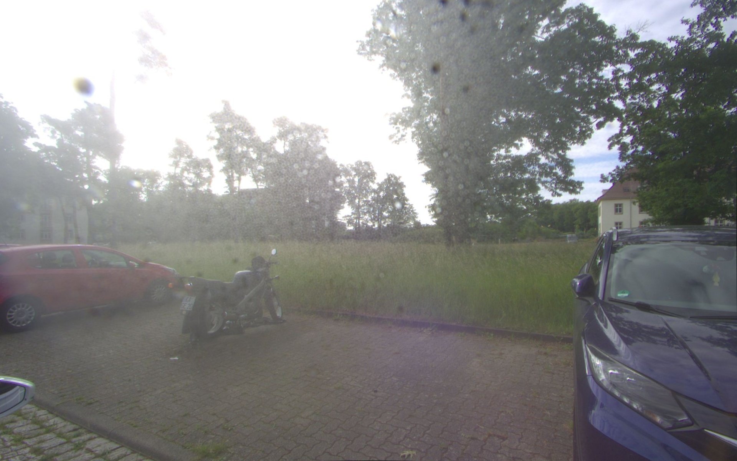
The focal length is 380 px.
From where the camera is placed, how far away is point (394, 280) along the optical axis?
7.70 m

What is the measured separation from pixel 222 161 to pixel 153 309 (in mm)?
50566

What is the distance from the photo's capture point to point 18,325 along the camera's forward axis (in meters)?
6.61

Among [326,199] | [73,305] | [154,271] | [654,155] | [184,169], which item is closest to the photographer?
[73,305]

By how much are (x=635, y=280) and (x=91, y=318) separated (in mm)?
9110

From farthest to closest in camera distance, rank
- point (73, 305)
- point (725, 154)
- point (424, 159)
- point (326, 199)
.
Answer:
1. point (326, 199)
2. point (424, 159)
3. point (725, 154)
4. point (73, 305)

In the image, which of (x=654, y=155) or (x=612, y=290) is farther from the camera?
(x=654, y=155)

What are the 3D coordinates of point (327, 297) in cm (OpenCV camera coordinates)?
(-84, 119, 769)

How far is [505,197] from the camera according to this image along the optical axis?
28.1 m

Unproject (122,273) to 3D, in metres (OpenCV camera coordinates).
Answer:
(-5.32, 0.74, 8.12)

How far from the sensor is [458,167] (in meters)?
20.4

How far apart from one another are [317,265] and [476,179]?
1541cm

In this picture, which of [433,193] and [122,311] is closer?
[122,311]

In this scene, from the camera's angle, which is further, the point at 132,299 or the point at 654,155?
the point at 654,155

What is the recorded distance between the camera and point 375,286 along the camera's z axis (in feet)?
25.1

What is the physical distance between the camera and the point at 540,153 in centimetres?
2569

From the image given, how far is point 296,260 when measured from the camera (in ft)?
27.9

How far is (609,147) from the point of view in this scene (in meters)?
45.1

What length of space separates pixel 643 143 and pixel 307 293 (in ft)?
152

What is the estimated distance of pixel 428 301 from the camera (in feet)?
22.8

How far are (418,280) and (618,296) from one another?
16.4ft

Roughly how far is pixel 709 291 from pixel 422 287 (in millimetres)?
4296

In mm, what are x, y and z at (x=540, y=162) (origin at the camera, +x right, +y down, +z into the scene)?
(12151, -5079, 26658)
